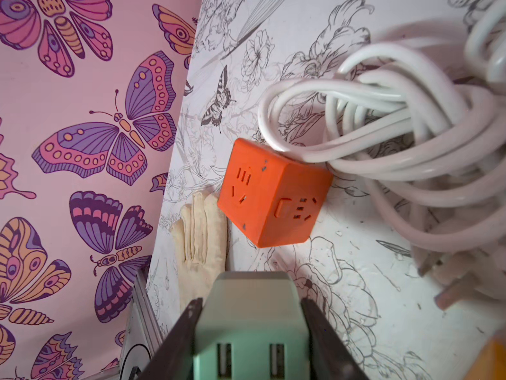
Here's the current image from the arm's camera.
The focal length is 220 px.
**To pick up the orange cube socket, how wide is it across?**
Approx. 8.1 cm.

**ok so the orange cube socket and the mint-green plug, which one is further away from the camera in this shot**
The orange cube socket.

